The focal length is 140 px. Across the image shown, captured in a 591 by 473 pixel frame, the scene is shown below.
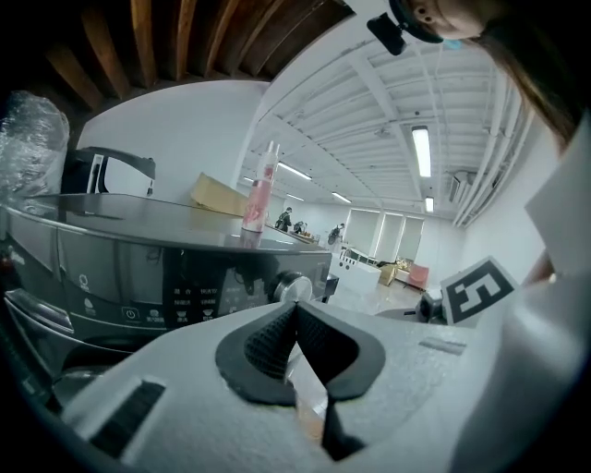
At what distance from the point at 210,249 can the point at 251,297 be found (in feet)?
0.26

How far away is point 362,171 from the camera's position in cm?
322.4

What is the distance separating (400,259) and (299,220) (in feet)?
13.89

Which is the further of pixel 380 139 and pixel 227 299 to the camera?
pixel 380 139

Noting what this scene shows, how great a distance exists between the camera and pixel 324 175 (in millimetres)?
4197

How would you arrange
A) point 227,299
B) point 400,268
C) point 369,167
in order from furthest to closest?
point 400,268
point 369,167
point 227,299

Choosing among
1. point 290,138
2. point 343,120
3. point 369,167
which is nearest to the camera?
point 343,120

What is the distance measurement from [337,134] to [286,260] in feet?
9.11

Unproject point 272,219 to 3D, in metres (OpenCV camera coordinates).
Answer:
(-0.826, -0.480, 4.855)

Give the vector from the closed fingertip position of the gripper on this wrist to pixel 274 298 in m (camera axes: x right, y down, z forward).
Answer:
(-0.037, 0.035, 0.066)

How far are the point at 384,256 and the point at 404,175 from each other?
3341mm

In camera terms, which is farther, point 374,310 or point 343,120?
point 374,310

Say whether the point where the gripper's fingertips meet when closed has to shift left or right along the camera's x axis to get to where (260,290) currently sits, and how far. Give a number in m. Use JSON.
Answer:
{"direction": "left", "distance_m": 0.052}

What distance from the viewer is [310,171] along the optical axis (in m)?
4.14

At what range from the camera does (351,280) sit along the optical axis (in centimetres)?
308.1

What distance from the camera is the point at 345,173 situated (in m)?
3.57

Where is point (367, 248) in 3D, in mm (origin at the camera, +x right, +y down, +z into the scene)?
(2699, 612, 4964)

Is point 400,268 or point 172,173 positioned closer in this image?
point 172,173

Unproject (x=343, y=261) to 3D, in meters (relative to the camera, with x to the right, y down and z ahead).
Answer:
(1.179, 0.717, 3.306)

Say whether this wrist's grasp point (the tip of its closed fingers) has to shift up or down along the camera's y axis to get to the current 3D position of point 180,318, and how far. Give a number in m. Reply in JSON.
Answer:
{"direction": "down", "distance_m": 0.034}

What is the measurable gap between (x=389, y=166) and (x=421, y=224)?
3293mm

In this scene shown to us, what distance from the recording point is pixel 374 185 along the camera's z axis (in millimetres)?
3748

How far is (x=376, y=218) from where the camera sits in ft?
16.11

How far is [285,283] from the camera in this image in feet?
0.59

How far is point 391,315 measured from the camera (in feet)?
0.45

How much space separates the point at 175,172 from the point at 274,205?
12.753 feet

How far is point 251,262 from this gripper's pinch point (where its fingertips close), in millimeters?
76
